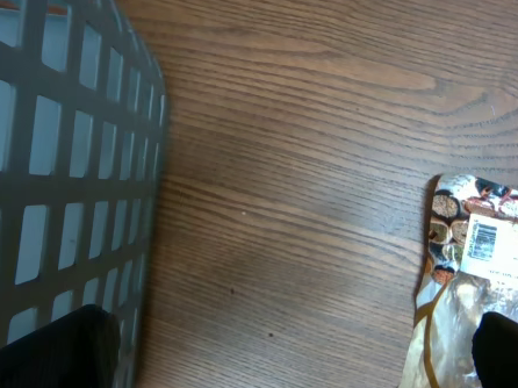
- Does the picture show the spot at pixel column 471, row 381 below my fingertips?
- Yes.
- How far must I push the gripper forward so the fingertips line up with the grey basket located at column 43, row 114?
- I'd say 5.9 cm.
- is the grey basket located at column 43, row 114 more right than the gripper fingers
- No.
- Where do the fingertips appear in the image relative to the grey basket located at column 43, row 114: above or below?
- The fingertips appear below the grey basket located at column 43, row 114 in the image.
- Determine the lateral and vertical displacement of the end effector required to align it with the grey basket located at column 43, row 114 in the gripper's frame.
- Move the gripper 8.6 cm to the left and 4.0 cm up.
